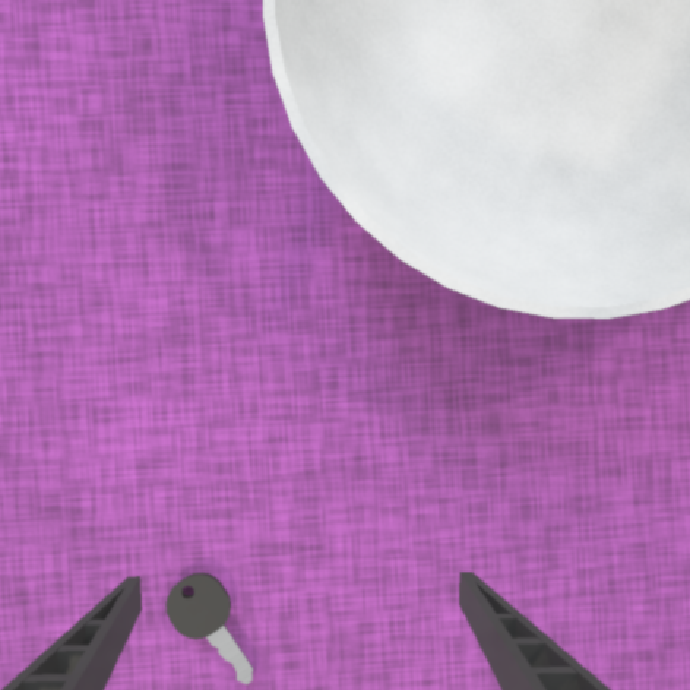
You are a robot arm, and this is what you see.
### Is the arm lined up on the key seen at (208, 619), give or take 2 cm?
nope

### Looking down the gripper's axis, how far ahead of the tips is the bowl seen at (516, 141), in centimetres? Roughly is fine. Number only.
7

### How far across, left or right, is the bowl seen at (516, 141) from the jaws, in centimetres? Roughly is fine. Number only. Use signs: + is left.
-7

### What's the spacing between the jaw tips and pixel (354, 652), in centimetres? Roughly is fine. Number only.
7

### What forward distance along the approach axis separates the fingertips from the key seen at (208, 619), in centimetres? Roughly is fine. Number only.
5

